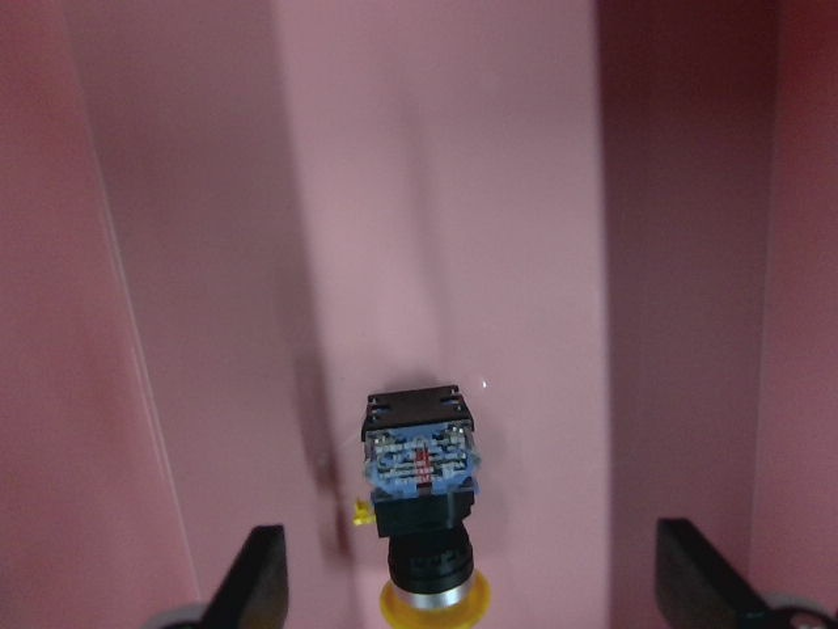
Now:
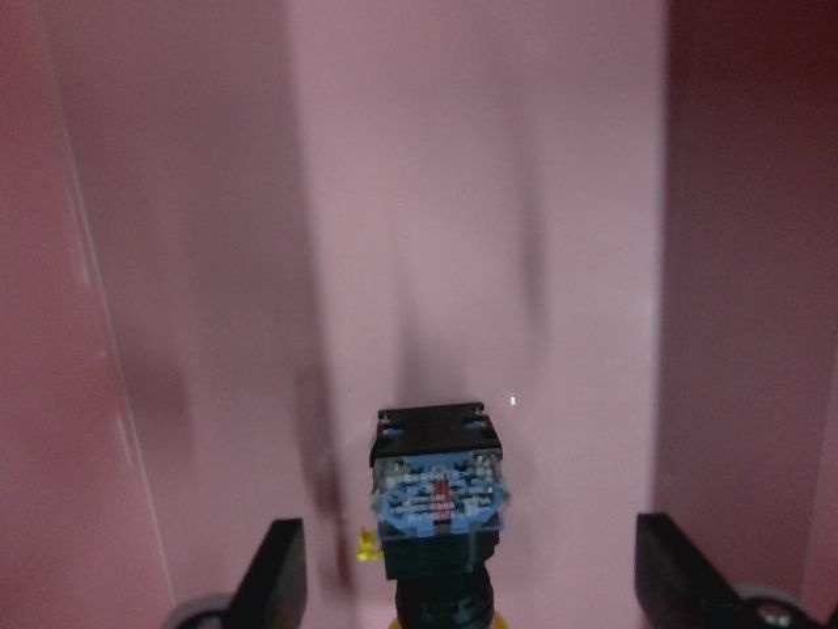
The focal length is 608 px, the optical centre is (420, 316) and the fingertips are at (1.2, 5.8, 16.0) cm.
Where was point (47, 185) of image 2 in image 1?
[81, 205]
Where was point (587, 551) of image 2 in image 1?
[555, 516]
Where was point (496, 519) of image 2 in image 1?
[470, 481]
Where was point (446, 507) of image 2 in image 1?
[427, 471]
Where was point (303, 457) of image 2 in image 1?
[304, 439]
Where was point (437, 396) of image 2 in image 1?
[419, 381]
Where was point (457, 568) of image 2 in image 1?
[439, 524]
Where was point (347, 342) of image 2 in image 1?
[339, 337]
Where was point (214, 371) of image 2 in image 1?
[225, 365]
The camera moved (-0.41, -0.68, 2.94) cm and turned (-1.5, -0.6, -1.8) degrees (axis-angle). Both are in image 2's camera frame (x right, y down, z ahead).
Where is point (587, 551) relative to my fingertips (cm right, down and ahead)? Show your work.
Match in image 1: (555, 516)
Lens distortion: small
Corrected for the turn = (555, 516) rotated by (1.5, 0.6, 1.8) degrees = (554, 503)
Shift in y = 503 - 551 = -48 px
Pixels from centre = 503 - 316 = 187 px
Depth = (focal length * move down - pixels from centre * move ahead) / shift = (608 * (-0.68) - 187 * 2.94) / (-48) = (-413.44 - 549.78) / (-48) = -963.22 / (-48) = 20.1 cm
Right of the camera = (x - centre x) * depth / focal length = (587 - 420) * 20.1 / 608 = 5.5 cm
Down from the camera = (y - centre y) * depth / focal length = (551 - 316) * 20.1 / 608 = 7.8 cm
From the fingertips = (right, down, depth) - fingertips = (5.5, 7.8, 20.1) - (1.2, 5.8, 16.0) = (4.3, 2.0, 4.1) cm
Between the fingers? no
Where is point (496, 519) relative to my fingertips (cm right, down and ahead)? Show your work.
Match in image 1: (470, 481)
Lens distortion: small
Corrected for the turn = (470, 481) rotated by (1.5, 0.6, 1.8) degrees = (471, 466)
Shift in y = 466 - 519 = -53 px
Pixels from centre = 466 - 316 = 150 px
Depth = (focal length * move down - pixels from centre * move ahead) / shift = (608 * (-0.68) - 150 * 2.94) / (-53) = (-413.44 - 441) / (-53) = -854.44 / (-53) = 16.1 cm
Right of the camera = (x - centre x) * depth / focal length = (496 - 420) * 16.1 / 608 = 2.0 cm
Down from the camera = (y - centre y) * depth / focal length = (519 - 316) * 16.1 / 608 = 5.4 cm
From the fingertips = (right, down, depth) - fingertips = (2.0, 5.4, 16.1) - (1.2, 5.8, 16.0) = (0.8, -0.4, 0.1) cm
Between the fingers? yes
